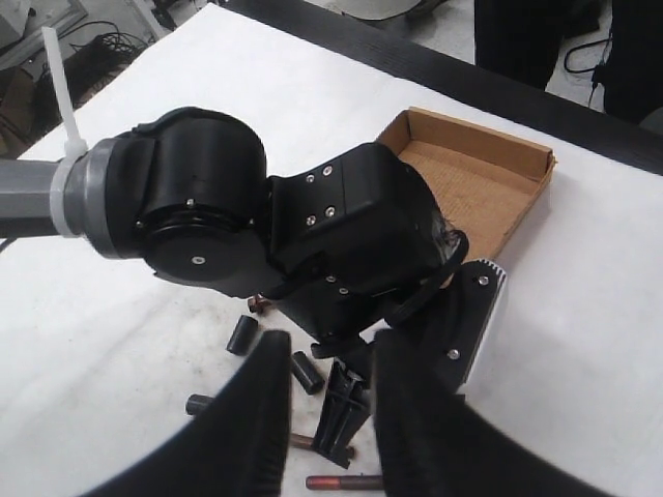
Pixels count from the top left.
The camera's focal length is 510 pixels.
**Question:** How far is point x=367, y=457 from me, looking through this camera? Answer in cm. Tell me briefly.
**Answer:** About 38.4 centimetres.

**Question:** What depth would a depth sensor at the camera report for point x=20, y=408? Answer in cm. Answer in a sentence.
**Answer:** I'd estimate 50.6 centimetres.

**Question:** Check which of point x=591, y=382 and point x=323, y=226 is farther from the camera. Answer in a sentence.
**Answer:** That's point x=591, y=382.

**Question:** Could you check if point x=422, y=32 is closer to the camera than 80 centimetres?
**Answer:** no

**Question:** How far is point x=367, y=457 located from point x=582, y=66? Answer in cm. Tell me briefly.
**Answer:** Around 146.8 centimetres.

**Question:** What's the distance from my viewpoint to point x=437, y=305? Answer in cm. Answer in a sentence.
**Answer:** I'd say 26.9 centimetres.

